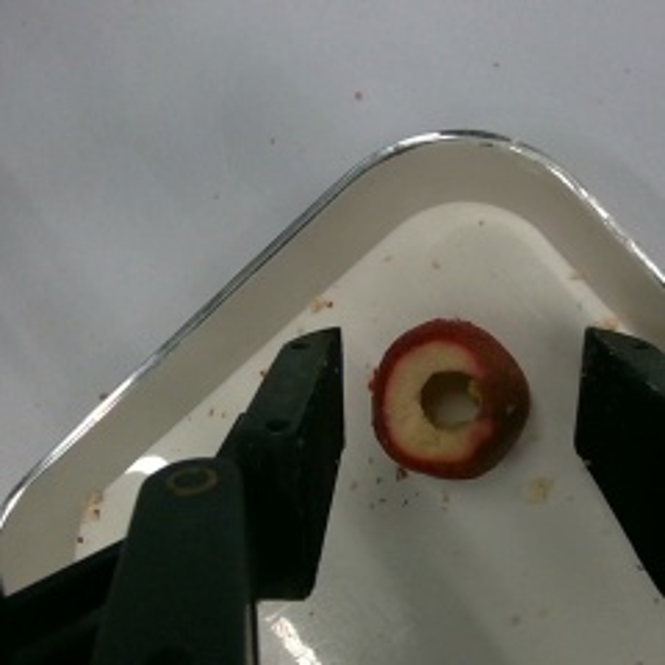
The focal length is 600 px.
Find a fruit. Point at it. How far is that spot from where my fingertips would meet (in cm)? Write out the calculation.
Where the fingertips would meet: pixel (456, 367), depth ≈ 11.2 cm
Fruit: pixel (447, 380), depth ≈ 10.7 cm
Ahead = object depth − fingertip depth = 10.7 − 11.2 = -0.5 cm
Right of the fingertips ≈ -0.2 cm
Down from the fingertips ≈ 0.2 cm
Straight-line distance = √(ahead² + right² + down²) = √((-0.5)² + (-0.2)² + 0.2²) = 0.6 cm
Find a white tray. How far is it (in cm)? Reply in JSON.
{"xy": [480, 572], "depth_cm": 12.0}
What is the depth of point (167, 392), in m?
0.128
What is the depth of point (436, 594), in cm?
12.2
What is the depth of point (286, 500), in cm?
7.1
